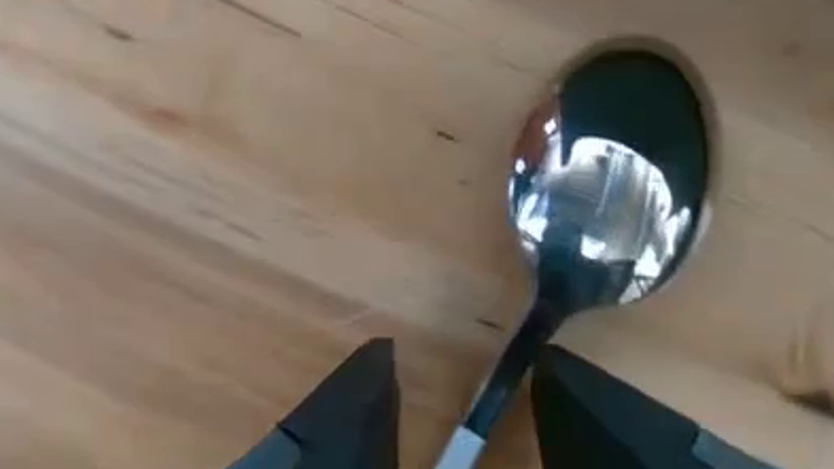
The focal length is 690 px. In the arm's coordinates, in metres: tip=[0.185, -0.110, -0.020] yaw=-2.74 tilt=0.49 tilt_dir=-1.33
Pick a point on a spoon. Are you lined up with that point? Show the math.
Spoon: at (584, 238)
Where the gripper would land: (482, 367)
Offset right in the image ~ 0.012 m
Offset up in the image ~ 0.019 m
Image right, in the arm's axes = (cos(yaw), sin(yaw)) = (cos(-2.74), sin(-2.74)) = (-0.920, -0.391)
Image up, in the arm's axes = (-sin(yaw), cos(yaw)) = (0.391, -0.920)
Move = offset right * image right + offset up * image up = 0.012 * (-0.920, -0.391) + 0.019 * (0.391, -0.920) = (-0.004, -0.022) m
New position = tip + move = (0.185, -0.110) + (-0.004, -0.022) = (0.181, -0.132) m
Length of the move = sqrt((-0.004)**2 + (-0.022)**2) = 0.022 m
Lined up (within 0.02 m)? 0.022 >= 0.02, so no
